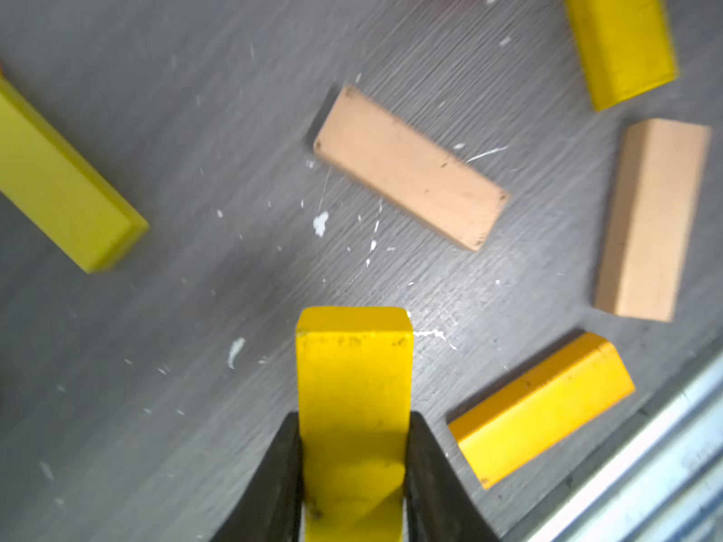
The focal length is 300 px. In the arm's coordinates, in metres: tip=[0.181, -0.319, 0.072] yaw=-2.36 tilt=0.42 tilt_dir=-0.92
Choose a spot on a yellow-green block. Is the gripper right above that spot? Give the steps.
Yellow-green block: pixel (49, 189)
Spot straight below the gripper: (348, 431)
Gap right in the picture ≈ -0.124 m
Gap up in the picture ≈ 0.077 m
Picture right, in the arm's axes = (cos(yaw), sin(yaw)) = (cos(-2.36), sin(-2.36)) = (-0.710, -0.704)
Picture up, in the arm's axes = (-sin(yaw), cos(yaw)) = (0.704, -0.710)
Move = gap right * picture right + gap up * picture up = -0.124 * (-0.710, -0.704) + 0.077 * (0.704, -0.710) = (0.142, 0.033) m
Target = tip + move = (0.181, -0.319) + (0.142, 0.033) = (0.323, -0.286) m
Distance to move = sqrt(0.142^2 + 0.033^2) = 0.146 m
Lined up (within 0.02 m)? 0.146 >= 0.02, so no
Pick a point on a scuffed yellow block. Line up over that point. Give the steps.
Scuffed yellow block: pixel (622, 29)
Spot straight below the gripper: (348, 431)
Gap right in the picture ≈ 0.130 m
Gap up in the picture ≈ 0.148 m
Picture right, in the arm's axes = (cos(yaw), sin(yaw)) = (cos(-2.36), sin(-2.36)) = (-0.710, -0.704)
Picture up, in the arm's axes = (-sin(yaw), cos(yaw)) = (0.704, -0.710)
Move = gap right * picture right + gap up * picture up = 0.130 * (-0.710, -0.704) + 0.148 * (0.704, -0.710) = (0.012, -0.197) m
Target = tip + move = (0.181, -0.319) + (0.012, -0.197) = (0.193, -0.516) m
Distance to move = sqrt(0.012^2 + (-0.197)^2) = 0.197 m
Already lined up (within 0.02 m)? 0.197 >= 0.02, so no
